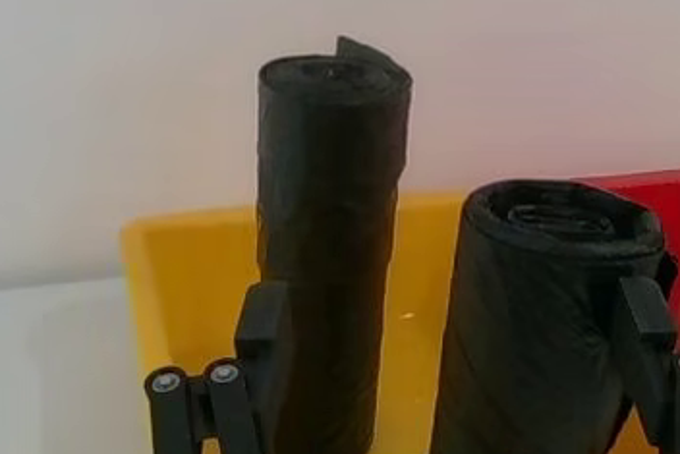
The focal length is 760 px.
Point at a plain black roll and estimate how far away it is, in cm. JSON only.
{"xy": [333, 111], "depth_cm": 22.6}
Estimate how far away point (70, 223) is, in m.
0.397
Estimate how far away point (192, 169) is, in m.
0.401
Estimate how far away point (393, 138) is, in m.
0.247
